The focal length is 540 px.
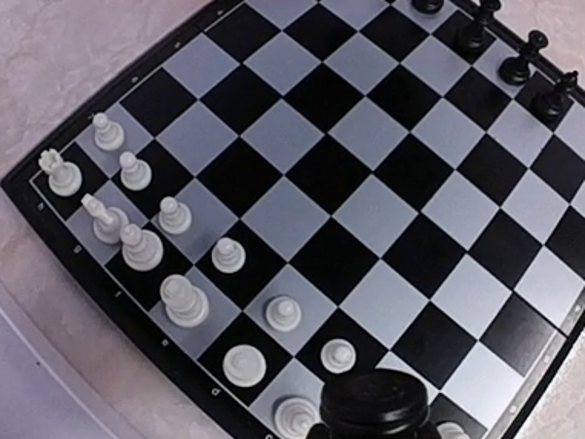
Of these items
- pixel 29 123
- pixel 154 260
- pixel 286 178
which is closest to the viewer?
pixel 154 260

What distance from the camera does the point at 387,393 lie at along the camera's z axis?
8.0 centimetres

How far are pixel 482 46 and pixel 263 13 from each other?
135 mm

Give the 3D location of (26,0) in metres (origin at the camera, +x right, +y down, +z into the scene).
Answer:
(-0.186, -0.143, 0.320)

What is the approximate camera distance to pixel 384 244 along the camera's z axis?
26.3cm

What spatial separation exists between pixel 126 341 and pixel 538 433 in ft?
0.706

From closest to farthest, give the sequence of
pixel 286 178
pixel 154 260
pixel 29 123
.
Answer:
pixel 154 260 → pixel 286 178 → pixel 29 123

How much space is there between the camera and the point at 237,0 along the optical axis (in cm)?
30.6

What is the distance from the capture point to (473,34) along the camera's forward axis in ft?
0.947

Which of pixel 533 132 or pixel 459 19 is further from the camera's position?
pixel 459 19

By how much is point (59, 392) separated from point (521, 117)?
0.291 metres

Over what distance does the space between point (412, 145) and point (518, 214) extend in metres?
0.068

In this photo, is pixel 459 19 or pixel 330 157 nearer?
pixel 330 157

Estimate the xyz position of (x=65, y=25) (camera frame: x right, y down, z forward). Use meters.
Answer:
(-0.149, -0.120, 0.314)

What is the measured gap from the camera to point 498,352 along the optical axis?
24.8 cm

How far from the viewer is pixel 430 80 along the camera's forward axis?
29.4 cm

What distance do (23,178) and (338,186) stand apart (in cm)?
16.7

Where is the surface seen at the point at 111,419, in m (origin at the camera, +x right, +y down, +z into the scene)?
(-0.089, 0.097, 0.243)

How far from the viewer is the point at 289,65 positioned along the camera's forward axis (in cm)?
29.2

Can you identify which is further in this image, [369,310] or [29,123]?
[29,123]

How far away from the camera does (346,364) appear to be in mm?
240

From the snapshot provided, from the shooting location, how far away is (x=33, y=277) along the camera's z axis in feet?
0.871

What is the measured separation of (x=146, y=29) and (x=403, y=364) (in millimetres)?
243
